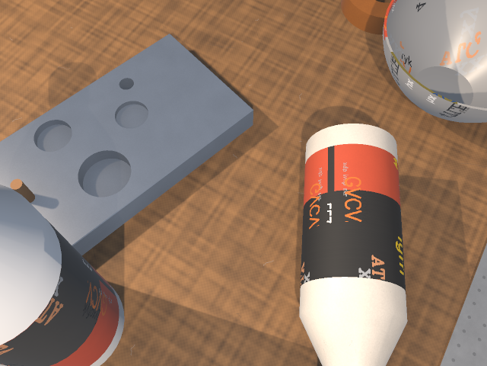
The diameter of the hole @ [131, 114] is 0.025 m.
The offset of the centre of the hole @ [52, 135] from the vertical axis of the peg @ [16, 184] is 0.050 m.
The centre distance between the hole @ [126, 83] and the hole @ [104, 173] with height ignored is 0.077 m.
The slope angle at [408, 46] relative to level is 50°.
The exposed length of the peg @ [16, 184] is 0.021 m.
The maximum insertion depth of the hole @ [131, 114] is 0.004 m.
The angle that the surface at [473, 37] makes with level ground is 52°.
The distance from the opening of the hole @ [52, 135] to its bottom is 0.006 m.
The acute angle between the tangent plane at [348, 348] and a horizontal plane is 32°.
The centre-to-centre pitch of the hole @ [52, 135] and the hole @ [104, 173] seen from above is 0.051 m.
